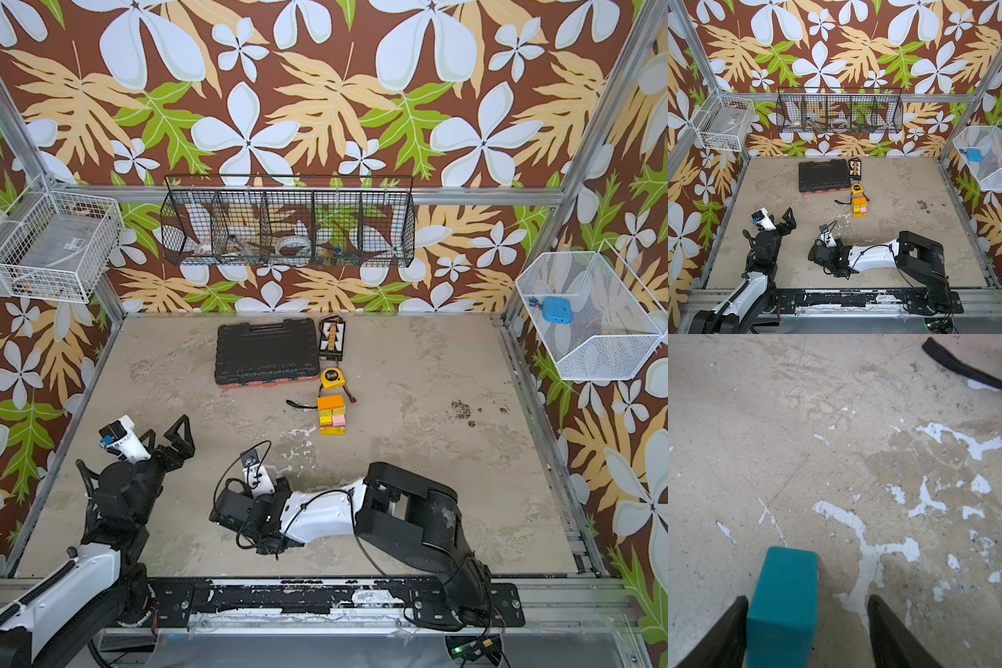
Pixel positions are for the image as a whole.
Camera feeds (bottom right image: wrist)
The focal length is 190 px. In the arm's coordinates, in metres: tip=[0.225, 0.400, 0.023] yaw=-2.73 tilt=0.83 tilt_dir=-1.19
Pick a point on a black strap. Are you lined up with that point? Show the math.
Black strap: at (974, 374)
Where the gripper would land if lowered vertically: (804, 603)
Offset right in the image ≈ 0.146 m
Offset up in the image ≈ 0.165 m
Image right, in the arm's axes = (cos(yaw), sin(yaw)) = (cos(-2.73), sin(-2.73)) = (-0.916, -0.400)
Image up, in the arm's axes = (-sin(yaw), cos(yaw)) = (0.400, -0.916)
Move = offset right * image right + offset up * image up = 0.146 * (-0.916, -0.400) + 0.165 * (0.400, -0.916) = (-0.068, -0.210) m
New position = tip + move = (0.225, 0.400) + (-0.068, -0.210) = (0.157, 0.190) m
Distance to move = sqrt((-0.068)^2 + (-0.210)^2) = 0.221 m
Lined up (within 0.02 m)? 0.221 >= 0.02, so no
